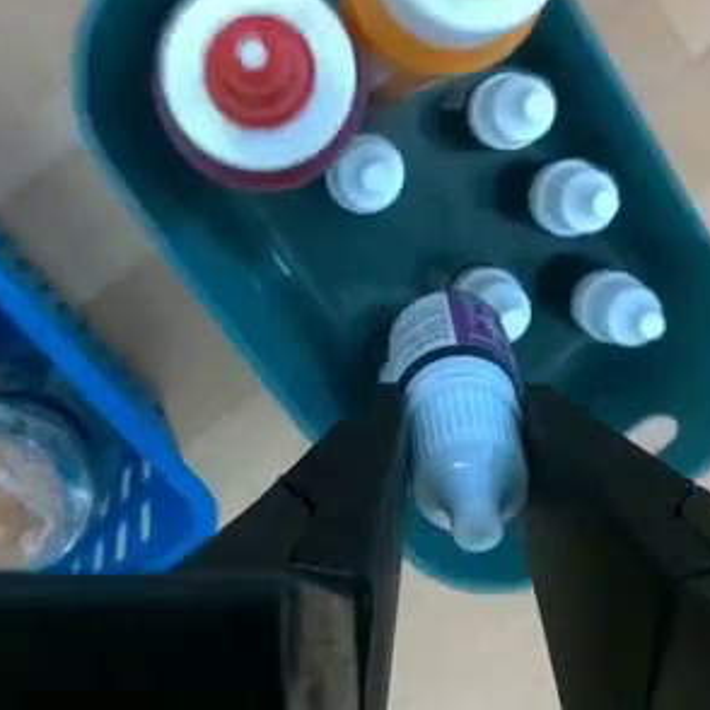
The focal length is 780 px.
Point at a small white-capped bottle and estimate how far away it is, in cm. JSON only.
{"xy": [573, 194], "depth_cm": 17.6}
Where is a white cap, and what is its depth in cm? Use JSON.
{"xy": [614, 307], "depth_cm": 18.4}
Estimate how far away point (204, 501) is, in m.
0.160
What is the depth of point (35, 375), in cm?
18.1
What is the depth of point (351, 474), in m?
0.076
